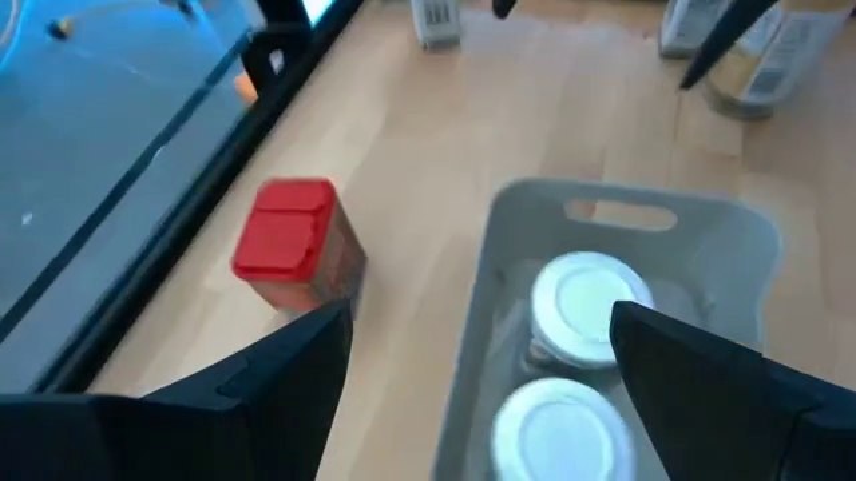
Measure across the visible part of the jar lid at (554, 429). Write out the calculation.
Physical size ≈ 4.3 cm
Edges: (494, 429), (626, 429)
Size in pixels = 626 - 494 = 132 px
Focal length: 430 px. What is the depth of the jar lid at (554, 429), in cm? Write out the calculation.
Depth = focal length × physical size / size in pixels = 430 × 4.3 / 132 = 14.0 cm
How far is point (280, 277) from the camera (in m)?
0.222
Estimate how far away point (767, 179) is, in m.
0.309
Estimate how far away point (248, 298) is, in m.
0.312
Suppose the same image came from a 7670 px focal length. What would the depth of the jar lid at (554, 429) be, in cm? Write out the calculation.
Depth = focal length × physical size / size in pixels = 7670 × 4.3 / 132 = 249.9 cm
